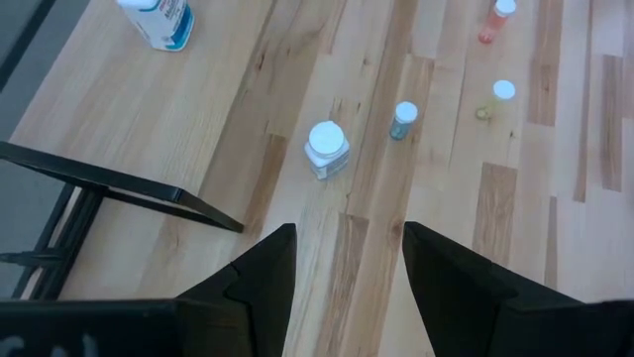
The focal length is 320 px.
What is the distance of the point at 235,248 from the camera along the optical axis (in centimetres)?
41.4

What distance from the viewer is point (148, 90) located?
0.310 m

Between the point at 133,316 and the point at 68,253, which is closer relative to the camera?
the point at 133,316

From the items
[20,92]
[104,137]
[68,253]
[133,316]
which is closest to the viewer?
[133,316]

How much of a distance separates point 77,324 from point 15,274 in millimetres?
528

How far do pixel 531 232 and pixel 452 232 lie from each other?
100 mm

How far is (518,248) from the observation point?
0.401 m

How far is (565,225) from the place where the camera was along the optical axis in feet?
1.334

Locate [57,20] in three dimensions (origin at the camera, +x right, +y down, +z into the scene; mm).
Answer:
(-1258, -776, 1526)

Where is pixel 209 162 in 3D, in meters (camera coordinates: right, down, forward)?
(-0.099, -0.018, 0.288)

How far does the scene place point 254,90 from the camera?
1.574 ft

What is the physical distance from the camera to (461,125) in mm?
452

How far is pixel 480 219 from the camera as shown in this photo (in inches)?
16.27

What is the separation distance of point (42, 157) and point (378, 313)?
1.223 ft

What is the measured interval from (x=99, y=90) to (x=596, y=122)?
2.033 feet

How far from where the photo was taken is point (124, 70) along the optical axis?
318mm

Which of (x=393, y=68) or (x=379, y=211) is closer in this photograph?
(x=379, y=211)

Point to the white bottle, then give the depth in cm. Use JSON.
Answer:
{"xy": [327, 149], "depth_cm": 35.8}
